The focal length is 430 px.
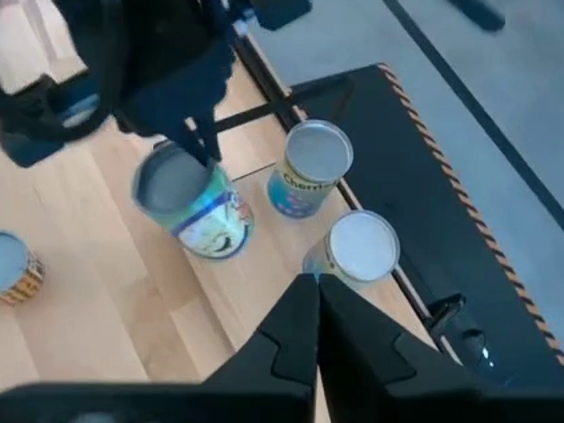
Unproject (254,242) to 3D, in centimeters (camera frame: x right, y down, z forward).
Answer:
(-3.2, 3.4, 48.0)

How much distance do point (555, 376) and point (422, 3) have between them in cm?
167.2

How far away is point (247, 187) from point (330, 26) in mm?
1587

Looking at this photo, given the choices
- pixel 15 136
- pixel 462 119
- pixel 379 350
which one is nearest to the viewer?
pixel 379 350

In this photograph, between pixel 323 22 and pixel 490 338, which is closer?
pixel 490 338

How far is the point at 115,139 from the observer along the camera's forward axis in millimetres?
537

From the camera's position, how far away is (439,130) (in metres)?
1.785

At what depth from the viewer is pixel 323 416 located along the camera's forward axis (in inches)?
16.77

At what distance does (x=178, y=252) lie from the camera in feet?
1.644

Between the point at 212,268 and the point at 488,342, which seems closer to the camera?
the point at 212,268

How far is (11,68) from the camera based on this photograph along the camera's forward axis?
545 millimetres

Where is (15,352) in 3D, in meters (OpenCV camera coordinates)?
(-0.273, 0.145, 0.427)

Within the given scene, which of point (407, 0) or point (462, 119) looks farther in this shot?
point (407, 0)

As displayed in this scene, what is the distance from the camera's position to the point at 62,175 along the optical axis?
1.663 ft

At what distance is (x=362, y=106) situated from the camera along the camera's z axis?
1.710 metres

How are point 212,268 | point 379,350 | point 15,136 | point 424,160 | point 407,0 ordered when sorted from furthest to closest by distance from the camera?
point 407,0 → point 424,160 → point 212,268 → point 15,136 → point 379,350

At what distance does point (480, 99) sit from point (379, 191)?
733 millimetres

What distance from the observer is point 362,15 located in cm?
193.5

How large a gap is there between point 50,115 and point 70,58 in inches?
16.22

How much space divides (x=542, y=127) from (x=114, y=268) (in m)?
2.005

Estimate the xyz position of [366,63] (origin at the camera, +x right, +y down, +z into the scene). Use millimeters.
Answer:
(353, -624, 1836)

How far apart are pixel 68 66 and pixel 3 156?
0.150 metres

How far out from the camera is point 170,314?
1.554 feet
